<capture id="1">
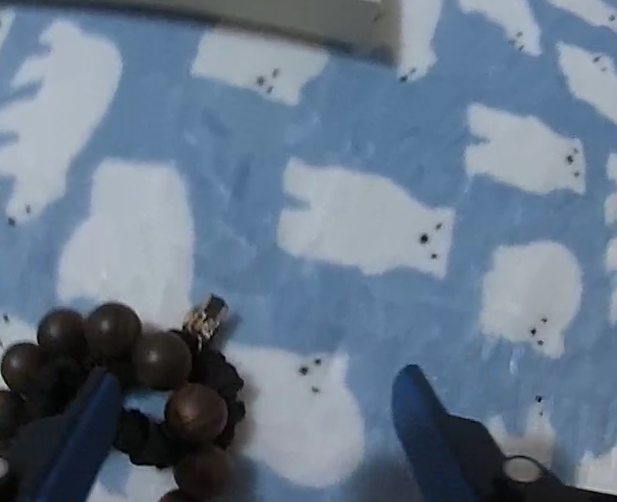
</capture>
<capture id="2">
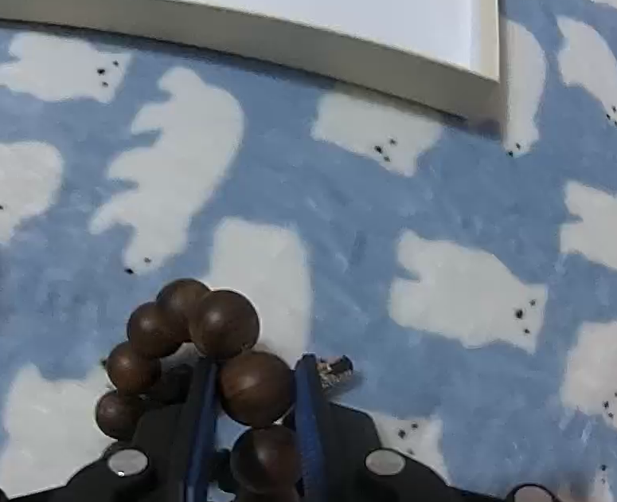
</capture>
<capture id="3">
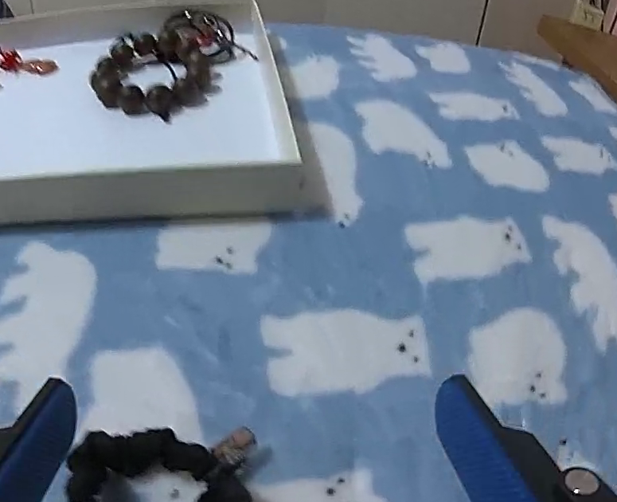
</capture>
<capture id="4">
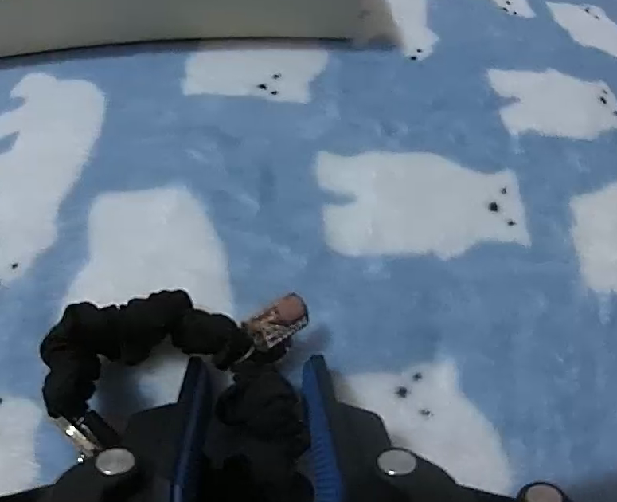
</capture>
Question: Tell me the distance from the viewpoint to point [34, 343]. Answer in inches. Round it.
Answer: 5 inches

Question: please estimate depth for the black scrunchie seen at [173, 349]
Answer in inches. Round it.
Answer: 5 inches

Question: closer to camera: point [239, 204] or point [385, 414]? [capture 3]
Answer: Point [385, 414]

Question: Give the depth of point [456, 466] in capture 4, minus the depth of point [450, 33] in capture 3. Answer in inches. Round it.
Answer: -40 inches

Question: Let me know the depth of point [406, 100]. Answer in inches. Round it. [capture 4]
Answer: 7 inches

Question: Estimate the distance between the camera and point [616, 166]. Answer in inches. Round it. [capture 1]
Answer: 9 inches

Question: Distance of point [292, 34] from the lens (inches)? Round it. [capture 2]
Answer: 8 inches

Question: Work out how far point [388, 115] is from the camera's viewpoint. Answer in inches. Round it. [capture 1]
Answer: 8 inches

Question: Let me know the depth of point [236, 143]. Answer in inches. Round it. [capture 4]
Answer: 7 inches

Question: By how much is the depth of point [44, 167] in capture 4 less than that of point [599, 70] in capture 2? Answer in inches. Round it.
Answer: 4 inches

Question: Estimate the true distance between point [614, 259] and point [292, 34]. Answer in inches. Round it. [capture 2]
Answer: 8 inches

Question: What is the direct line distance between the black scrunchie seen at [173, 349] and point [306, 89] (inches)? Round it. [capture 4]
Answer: 4 inches

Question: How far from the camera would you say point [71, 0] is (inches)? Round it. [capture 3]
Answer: 38 inches

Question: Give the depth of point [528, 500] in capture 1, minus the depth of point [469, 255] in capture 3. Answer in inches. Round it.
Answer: -8 inches

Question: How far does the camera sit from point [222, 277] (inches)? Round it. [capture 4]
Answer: 6 inches

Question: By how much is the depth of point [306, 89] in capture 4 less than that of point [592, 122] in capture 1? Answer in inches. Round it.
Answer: 2 inches

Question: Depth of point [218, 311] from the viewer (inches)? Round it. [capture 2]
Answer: 5 inches

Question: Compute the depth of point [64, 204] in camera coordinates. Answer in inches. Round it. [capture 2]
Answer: 8 inches

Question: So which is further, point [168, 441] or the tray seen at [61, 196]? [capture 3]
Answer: The tray seen at [61, 196]

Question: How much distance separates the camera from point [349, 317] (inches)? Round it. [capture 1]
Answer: 7 inches

